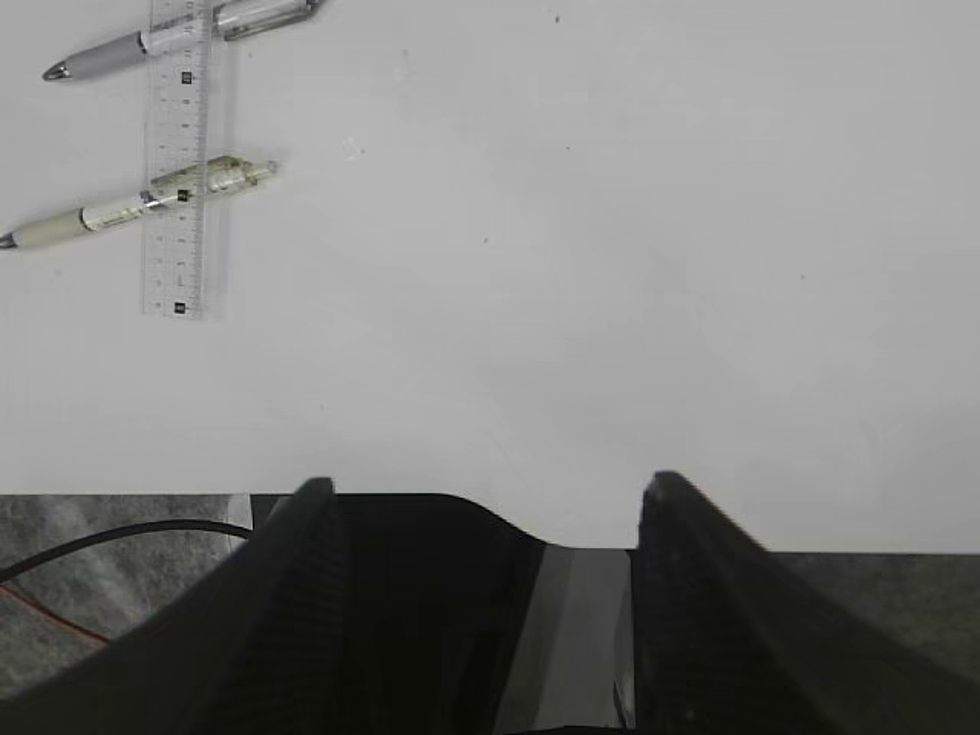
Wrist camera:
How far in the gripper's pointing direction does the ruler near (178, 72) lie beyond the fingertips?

About 0.249 m.

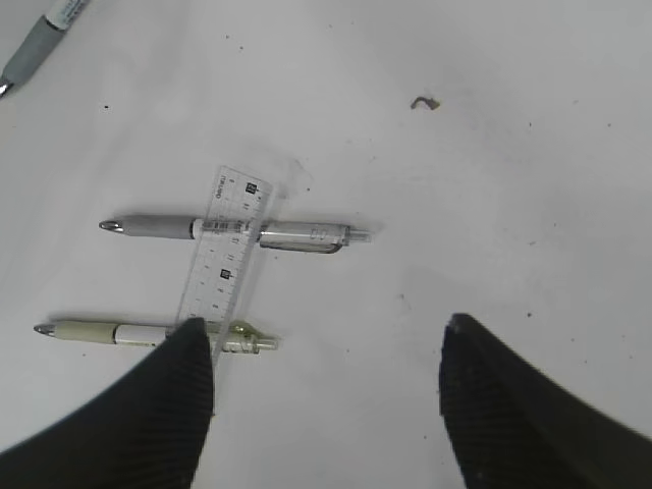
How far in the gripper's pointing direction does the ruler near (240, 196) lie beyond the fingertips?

About 0.151 m.

